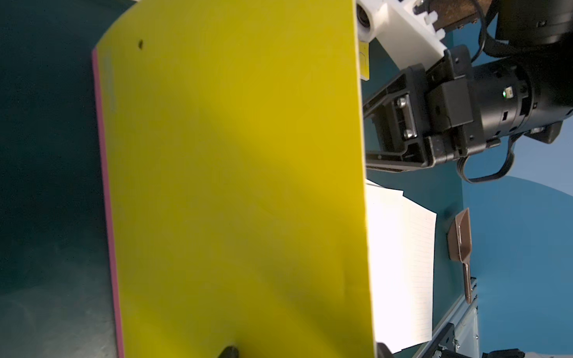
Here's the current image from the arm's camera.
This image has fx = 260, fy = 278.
Tell me the distance between the upright yellow cover at (229, 168) and the spot at pixel (67, 276). Report lengths in centimeters. Format: JSON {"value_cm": 12.0}
How much distance lies between the spot at pixel (93, 219) and the spot at pixel (511, 246), point to point (centimeters)? Format: JSON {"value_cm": 75.0}
Camera-to-upright yellow cover at (229, 168) range (centimeters)? Format: JSON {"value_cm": 8.8}
Which of the spot at pixel (215, 32) and the spot at pixel (511, 246) is at the greater distance from the camera? Format: JSON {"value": "spot at pixel (511, 246)"}
